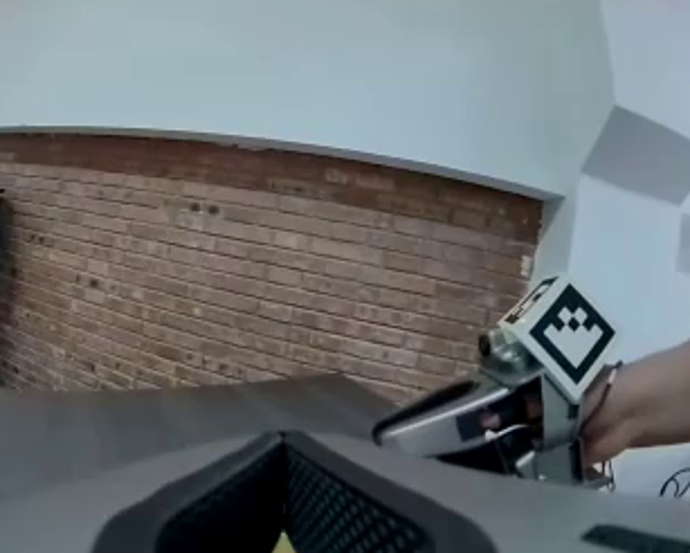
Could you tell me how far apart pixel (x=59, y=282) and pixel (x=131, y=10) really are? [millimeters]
That's roughly 1136mm.
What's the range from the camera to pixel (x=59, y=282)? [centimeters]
Roughly 108.2cm from the viewpoint.
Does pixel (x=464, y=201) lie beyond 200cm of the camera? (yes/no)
No.
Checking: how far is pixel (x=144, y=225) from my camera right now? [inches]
Its depth is about 42.1in.
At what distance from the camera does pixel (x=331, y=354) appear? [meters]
Somewhere near 1.088m.
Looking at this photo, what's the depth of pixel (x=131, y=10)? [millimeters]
889mm or so.
